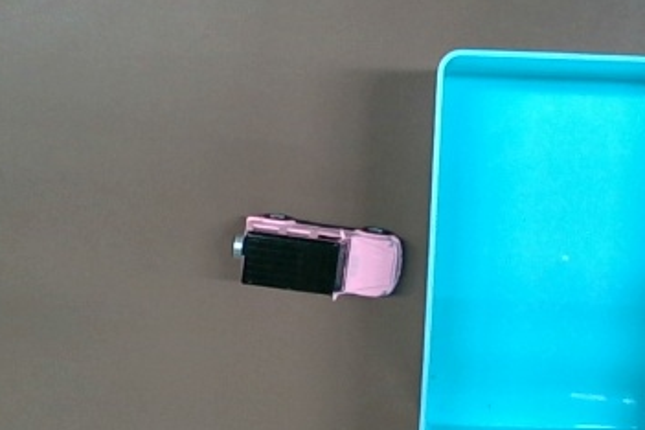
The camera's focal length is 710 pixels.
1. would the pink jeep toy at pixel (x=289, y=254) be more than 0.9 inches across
yes
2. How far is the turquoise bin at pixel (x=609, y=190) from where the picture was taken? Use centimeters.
Roughly 57.2 centimeters.
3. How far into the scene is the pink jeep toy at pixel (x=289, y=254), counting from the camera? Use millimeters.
Estimated at 534 millimeters.
